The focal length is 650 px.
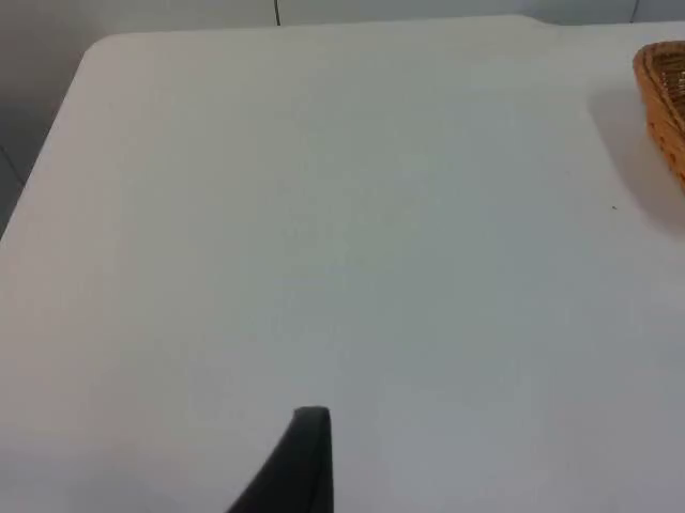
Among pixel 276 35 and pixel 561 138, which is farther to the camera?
pixel 276 35

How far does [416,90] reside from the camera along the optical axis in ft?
2.18

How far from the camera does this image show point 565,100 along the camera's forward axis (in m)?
0.64

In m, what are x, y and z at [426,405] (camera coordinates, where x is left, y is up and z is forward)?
(-0.053, -0.091, 0.434)

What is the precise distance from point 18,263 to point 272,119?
0.864 feet

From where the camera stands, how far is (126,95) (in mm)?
683

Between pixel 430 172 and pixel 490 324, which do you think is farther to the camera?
pixel 430 172

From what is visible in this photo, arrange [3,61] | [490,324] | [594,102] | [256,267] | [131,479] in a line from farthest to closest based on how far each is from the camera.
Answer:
[3,61]
[594,102]
[256,267]
[490,324]
[131,479]

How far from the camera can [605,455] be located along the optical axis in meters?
0.41

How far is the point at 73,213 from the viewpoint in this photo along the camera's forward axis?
57.0 cm

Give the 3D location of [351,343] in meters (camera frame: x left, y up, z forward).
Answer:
(-0.004, -0.054, 0.469)

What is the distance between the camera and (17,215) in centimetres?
57.2

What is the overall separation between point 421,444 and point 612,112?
39.0cm

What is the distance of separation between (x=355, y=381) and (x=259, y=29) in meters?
0.48

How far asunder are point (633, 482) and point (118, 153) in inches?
19.91

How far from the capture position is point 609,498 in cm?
39.0

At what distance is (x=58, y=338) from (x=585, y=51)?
0.58 m

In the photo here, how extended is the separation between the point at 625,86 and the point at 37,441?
1.965ft

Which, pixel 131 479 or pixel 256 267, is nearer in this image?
pixel 131 479

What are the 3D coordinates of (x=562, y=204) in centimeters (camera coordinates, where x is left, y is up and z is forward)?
(-18.0, 5.3, 54.9)

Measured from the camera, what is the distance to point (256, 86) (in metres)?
0.68

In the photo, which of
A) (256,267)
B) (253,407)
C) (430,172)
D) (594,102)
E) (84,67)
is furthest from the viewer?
(84,67)

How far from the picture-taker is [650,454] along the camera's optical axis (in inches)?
15.98
